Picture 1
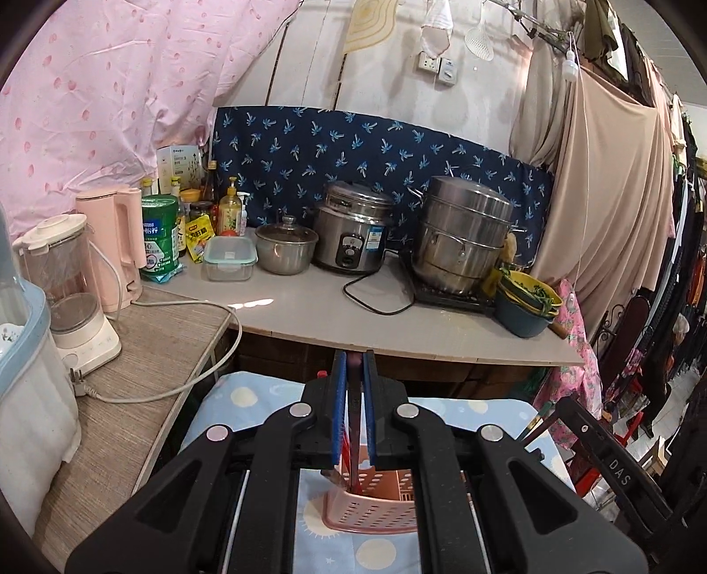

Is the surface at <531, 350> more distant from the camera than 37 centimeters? yep
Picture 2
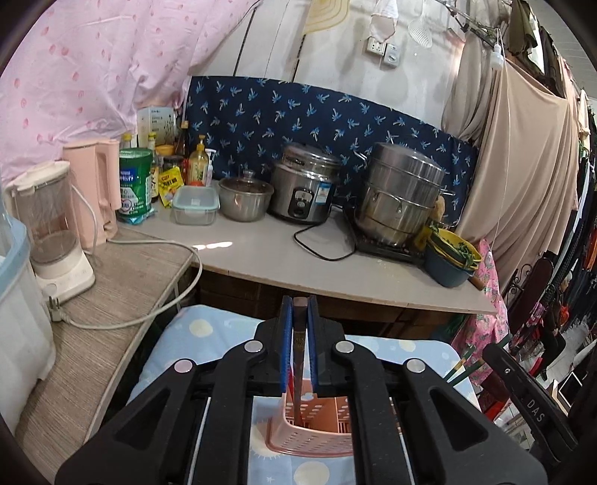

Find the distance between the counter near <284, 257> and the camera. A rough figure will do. 62 centimeters
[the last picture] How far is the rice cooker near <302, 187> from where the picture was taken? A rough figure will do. 74 centimeters
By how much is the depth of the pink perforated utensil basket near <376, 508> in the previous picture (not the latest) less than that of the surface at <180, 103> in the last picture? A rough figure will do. 63 centimeters
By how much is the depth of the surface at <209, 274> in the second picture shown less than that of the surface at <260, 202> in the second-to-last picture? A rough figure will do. 39 centimeters
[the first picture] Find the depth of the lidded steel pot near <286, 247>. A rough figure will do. 72 centimeters
